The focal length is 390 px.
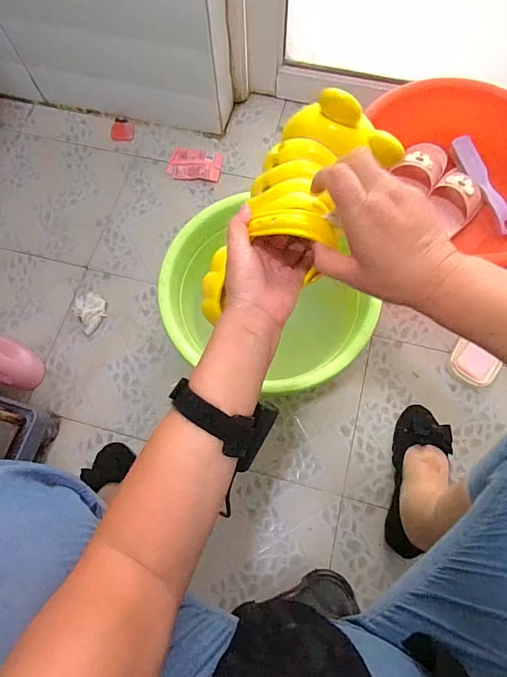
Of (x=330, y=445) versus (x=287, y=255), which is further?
(x=330, y=445)

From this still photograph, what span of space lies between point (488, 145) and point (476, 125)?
1.89 inches

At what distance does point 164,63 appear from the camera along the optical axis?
0.81m

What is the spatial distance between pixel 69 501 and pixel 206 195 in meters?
0.71

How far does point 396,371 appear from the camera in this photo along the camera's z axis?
28.66 inches

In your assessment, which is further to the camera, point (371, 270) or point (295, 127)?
point (295, 127)

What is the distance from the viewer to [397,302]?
0.31m

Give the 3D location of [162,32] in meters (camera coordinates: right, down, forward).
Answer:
(-0.175, -0.589, 0.752)

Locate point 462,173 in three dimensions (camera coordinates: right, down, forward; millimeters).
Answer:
(414, -327, 776)

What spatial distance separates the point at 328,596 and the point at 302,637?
269mm

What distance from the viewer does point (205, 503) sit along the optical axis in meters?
0.32

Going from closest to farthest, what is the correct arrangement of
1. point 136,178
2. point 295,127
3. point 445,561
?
point 445,561 → point 295,127 → point 136,178

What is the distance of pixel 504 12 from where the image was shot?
670mm

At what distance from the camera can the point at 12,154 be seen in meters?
0.93

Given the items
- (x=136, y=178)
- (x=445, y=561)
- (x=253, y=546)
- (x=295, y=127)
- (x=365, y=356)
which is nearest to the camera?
(x=445, y=561)

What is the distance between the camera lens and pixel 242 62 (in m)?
0.86

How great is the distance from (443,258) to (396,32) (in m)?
0.70

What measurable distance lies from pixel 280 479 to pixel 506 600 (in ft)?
1.33

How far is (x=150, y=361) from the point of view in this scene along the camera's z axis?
0.75 m

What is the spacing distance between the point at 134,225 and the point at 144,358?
12.03 inches

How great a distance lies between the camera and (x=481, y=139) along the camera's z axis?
0.80m

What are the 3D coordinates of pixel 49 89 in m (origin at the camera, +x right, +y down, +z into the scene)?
(-0.485, -0.591, 0.929)

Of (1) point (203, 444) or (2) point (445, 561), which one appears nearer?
(1) point (203, 444)
